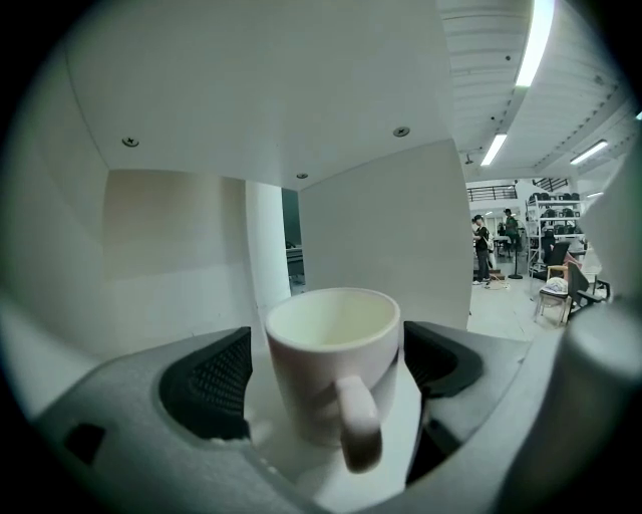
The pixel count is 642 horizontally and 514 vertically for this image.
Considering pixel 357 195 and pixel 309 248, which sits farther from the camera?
pixel 309 248

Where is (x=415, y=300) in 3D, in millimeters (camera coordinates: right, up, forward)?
(100, -49, 147)

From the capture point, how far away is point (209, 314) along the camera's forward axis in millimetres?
213

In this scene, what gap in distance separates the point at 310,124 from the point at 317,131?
10mm

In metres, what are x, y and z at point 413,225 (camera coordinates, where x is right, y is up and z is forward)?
(0.092, 0.031, 0.141)

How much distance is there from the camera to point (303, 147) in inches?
5.29

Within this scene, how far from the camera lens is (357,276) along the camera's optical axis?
0.192m

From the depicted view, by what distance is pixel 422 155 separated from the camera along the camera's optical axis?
123mm

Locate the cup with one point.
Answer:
[330, 337]

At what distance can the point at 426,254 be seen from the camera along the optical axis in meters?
0.136

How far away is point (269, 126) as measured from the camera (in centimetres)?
9.9

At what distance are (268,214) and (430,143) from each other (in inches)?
11.48

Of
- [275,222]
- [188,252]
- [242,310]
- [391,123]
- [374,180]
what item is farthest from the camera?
[275,222]

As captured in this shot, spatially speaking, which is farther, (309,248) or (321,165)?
(309,248)

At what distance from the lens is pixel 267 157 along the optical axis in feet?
0.470

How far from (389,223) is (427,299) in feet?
0.302

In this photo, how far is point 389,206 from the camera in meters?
0.155

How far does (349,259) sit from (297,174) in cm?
13.8
